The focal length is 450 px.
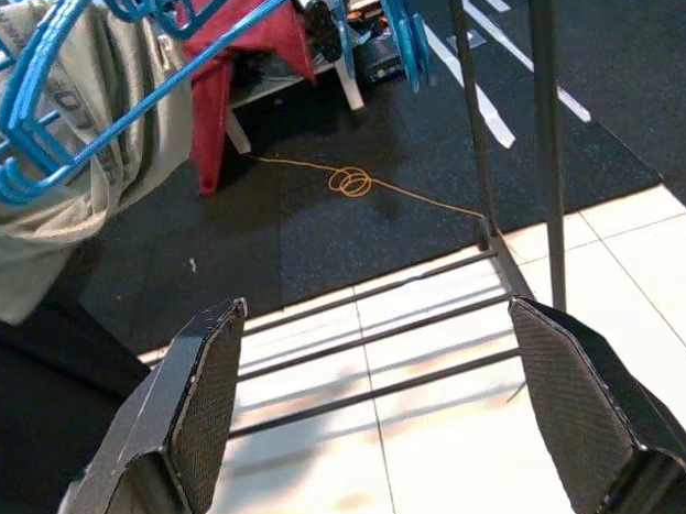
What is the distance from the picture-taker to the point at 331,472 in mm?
834

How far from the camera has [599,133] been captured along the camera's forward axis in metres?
1.125

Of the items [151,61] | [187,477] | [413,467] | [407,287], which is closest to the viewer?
[187,477]

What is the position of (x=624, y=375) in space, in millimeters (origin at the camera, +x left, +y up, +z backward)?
(-48, -20, -77)

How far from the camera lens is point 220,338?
95 millimetres

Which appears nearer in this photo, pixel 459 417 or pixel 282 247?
pixel 459 417

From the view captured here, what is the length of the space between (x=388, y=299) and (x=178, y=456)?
3.244ft

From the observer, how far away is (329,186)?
4.452 ft

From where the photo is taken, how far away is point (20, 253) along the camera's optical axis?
0.400 m

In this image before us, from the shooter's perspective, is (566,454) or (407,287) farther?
(407,287)

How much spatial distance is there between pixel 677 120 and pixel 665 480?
4.258 feet

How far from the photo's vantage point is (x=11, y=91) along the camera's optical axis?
0.864 feet

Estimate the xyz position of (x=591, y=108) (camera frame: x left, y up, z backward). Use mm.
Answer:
(-664, 397, -1195)

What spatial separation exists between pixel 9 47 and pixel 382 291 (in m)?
0.708

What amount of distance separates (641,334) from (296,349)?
0.683m

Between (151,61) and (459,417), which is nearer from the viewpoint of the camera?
(151,61)

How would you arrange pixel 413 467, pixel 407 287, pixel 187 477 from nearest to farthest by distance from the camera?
pixel 187 477
pixel 413 467
pixel 407 287

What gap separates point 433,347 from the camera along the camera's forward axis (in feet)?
3.068

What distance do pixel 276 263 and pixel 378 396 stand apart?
49.3cm

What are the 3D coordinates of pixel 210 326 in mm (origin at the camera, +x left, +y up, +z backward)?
(28, -15, -95)

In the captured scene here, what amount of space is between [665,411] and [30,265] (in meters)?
0.484

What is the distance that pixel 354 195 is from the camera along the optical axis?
1.295 meters

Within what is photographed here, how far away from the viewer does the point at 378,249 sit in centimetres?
113.4
